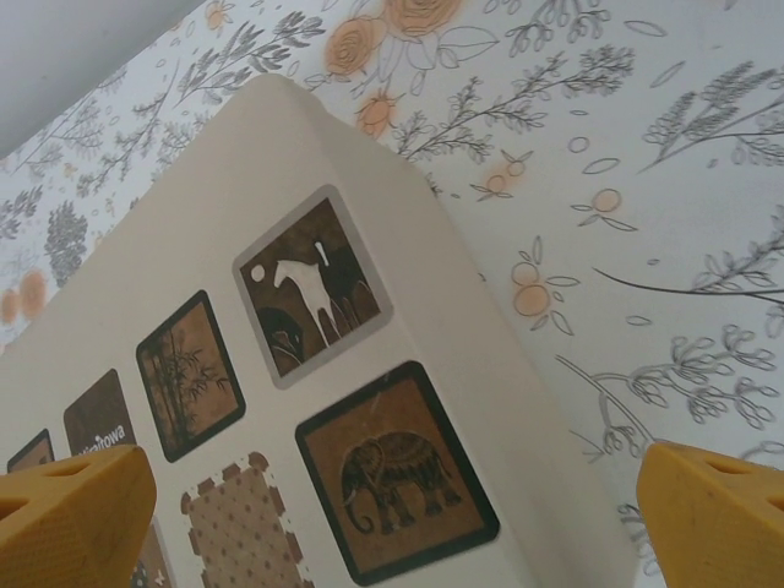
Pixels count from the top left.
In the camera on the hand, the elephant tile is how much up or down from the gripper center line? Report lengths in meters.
Down 0.009m
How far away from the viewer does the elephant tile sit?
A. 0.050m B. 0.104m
B. 0.104m
